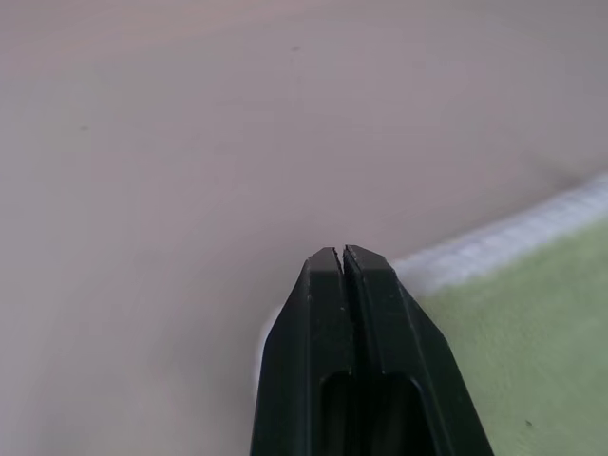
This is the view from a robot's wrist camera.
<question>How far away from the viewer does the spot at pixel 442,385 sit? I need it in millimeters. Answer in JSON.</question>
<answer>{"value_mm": 59}</answer>
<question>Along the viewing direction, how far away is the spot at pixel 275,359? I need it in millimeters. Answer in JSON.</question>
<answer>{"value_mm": 62}</answer>
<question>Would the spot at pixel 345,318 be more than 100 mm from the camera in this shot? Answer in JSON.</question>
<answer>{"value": false}</answer>
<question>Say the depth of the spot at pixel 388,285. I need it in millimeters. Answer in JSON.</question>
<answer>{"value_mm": 72}</answer>
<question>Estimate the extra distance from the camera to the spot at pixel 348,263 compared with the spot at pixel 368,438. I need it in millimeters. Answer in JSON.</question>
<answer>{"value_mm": 22}</answer>
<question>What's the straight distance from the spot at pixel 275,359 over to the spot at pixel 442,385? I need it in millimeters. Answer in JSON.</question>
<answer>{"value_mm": 27}</answer>
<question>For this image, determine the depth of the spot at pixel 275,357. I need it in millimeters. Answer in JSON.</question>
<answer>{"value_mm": 62}</answer>
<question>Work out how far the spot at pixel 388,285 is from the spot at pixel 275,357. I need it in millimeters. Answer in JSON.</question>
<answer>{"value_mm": 25}</answer>
